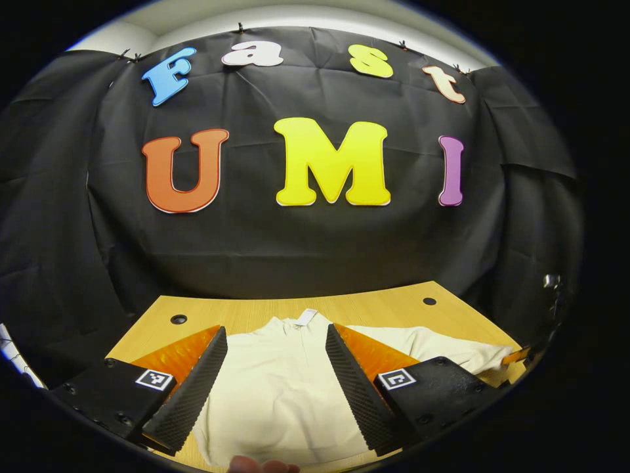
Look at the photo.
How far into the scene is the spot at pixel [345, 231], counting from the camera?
66.2 centimetres

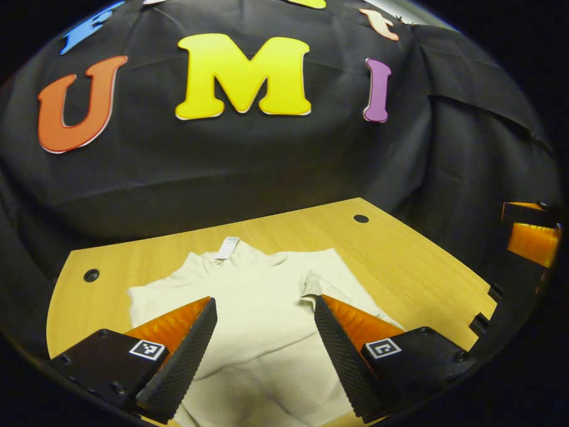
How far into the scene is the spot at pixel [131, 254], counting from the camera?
42.4 centimetres

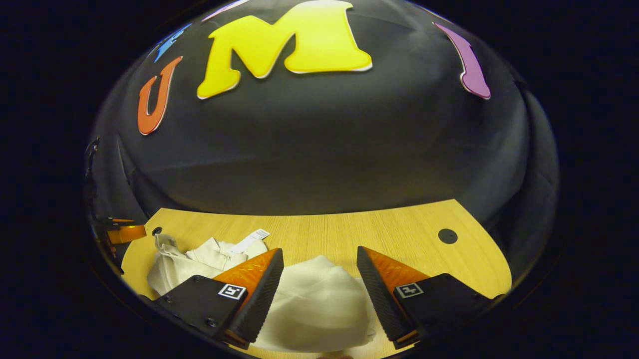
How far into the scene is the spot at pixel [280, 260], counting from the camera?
12.9 centimetres

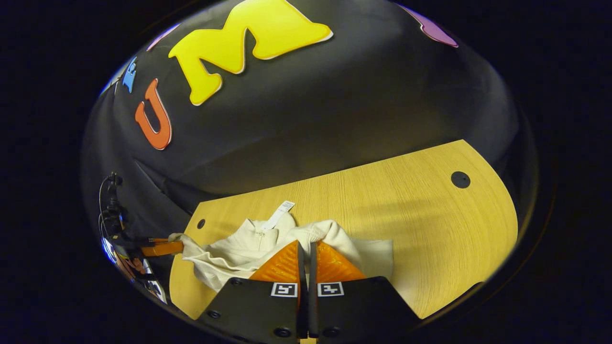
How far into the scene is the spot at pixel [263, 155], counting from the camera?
40.1 centimetres

